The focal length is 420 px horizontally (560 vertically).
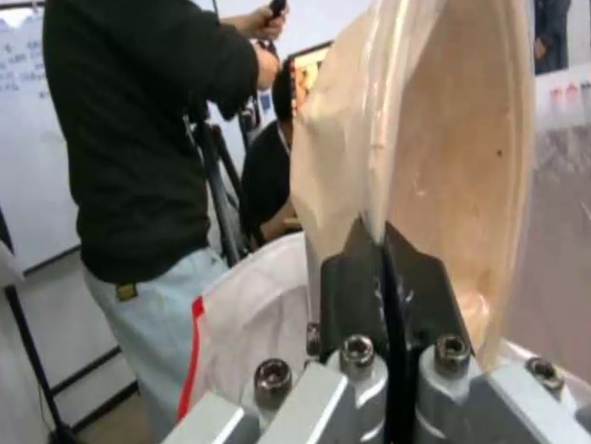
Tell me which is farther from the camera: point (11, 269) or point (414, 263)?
point (11, 269)

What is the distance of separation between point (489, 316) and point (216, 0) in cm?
301.1

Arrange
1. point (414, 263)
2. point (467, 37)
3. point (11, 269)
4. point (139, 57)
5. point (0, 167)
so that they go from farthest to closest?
point (0, 167)
point (11, 269)
point (139, 57)
point (467, 37)
point (414, 263)

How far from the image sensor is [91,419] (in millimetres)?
2470

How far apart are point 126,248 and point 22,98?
1614 millimetres

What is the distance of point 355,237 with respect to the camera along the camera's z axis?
13.8cm

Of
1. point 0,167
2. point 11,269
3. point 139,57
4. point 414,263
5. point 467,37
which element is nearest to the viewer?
point 414,263

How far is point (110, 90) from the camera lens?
0.950m

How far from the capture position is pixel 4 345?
2364 millimetres

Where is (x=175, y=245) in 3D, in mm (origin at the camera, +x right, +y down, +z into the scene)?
(-275, 42, 1004)

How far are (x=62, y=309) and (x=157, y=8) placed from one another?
1.921 m

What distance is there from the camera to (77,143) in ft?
3.208

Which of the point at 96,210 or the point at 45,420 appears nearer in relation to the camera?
the point at 96,210

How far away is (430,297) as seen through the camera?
0.112 meters

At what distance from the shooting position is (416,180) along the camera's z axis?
0.652ft

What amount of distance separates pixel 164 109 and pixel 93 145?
6.40 inches

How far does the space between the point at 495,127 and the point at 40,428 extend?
285.0 cm

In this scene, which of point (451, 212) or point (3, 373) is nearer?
point (451, 212)

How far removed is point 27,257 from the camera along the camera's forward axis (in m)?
2.211

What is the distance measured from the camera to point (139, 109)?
978mm

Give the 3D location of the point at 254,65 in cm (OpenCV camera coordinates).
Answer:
(-9.8, -29.3, 108.4)

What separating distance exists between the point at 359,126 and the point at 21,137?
8.106ft

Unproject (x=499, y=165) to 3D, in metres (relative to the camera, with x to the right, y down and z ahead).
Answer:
(0.097, -0.020, 0.191)
